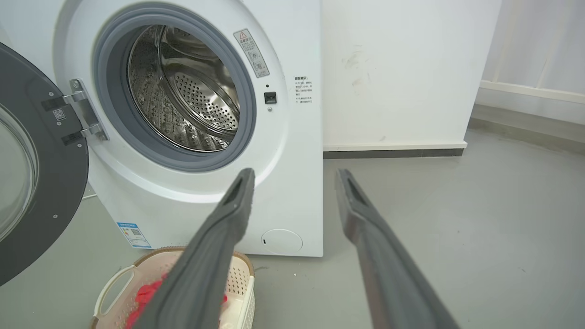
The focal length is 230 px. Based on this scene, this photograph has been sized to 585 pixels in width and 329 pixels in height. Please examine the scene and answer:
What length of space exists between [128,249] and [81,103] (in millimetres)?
536

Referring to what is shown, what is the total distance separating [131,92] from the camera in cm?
54.2

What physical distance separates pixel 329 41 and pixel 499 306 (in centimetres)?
97.0

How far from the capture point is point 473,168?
3.246ft

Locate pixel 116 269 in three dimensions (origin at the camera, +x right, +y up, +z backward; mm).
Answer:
(-553, -344, -700)

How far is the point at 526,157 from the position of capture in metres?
1.030

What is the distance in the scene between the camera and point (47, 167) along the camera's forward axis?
42.1cm

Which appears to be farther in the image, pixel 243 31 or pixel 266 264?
pixel 266 264

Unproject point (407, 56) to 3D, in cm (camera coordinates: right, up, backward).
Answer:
(47.1, 42.4, -89.1)

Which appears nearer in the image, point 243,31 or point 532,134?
point 243,31

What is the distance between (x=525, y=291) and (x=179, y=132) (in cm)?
111.3

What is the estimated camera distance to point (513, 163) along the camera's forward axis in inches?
39.26

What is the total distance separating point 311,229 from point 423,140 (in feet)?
2.624

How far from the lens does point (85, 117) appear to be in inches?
19.17

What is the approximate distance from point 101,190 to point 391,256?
757 mm

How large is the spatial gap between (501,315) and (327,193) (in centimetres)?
59.9

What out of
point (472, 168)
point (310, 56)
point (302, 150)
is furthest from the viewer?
point (472, 168)

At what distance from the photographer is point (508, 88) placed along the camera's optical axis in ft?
4.106

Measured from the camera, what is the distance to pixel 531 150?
1079 millimetres

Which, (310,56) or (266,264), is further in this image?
(266,264)

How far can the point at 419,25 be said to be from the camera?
0.832 m

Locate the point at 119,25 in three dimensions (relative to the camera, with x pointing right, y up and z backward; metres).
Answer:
(-0.310, 0.249, -0.396)

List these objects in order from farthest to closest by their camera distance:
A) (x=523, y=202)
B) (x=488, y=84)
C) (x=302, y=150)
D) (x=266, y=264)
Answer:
(x=488, y=84) > (x=523, y=202) > (x=266, y=264) > (x=302, y=150)
